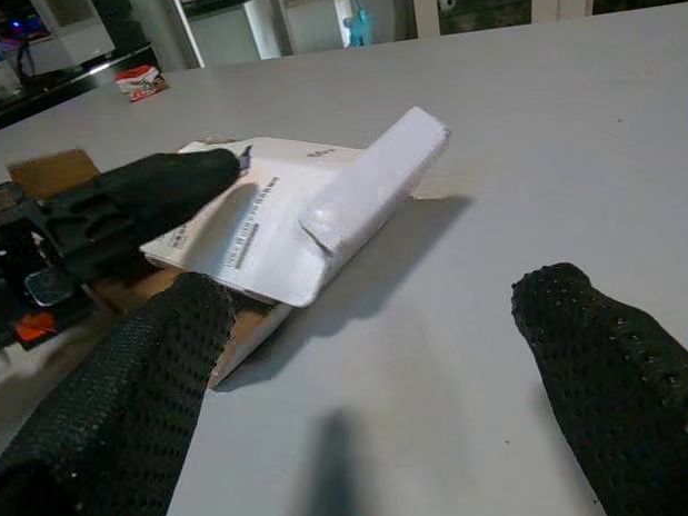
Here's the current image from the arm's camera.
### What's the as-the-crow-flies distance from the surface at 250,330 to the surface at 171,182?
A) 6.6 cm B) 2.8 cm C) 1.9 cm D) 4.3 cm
A) 6.6 cm

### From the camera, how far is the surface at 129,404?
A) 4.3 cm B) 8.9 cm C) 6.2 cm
C) 6.2 cm

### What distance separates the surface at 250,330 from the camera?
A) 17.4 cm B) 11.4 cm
A) 17.4 cm

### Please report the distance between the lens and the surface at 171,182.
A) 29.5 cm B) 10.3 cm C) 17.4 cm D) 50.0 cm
C) 17.4 cm

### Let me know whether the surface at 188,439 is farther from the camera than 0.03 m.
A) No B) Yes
B) Yes

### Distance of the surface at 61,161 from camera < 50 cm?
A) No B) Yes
B) Yes

